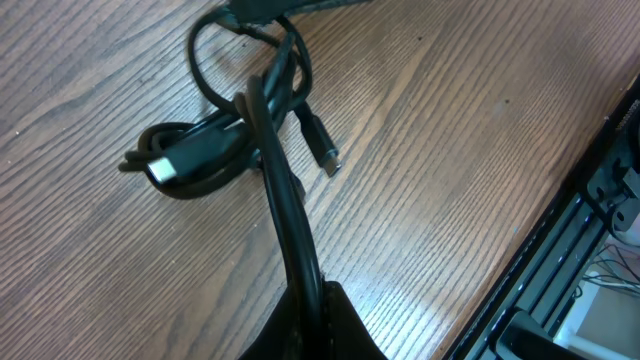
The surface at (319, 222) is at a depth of 264 millimetres.
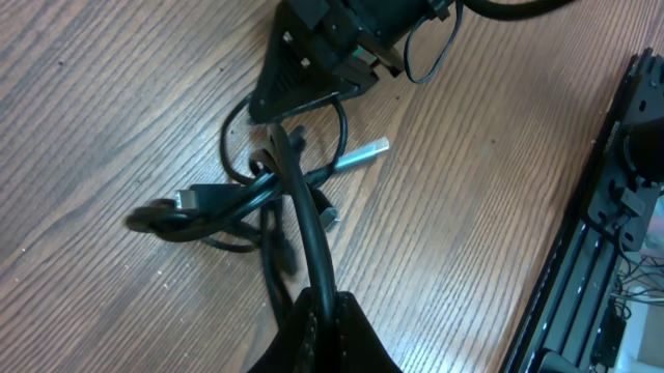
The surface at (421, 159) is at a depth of 317 millimetres.
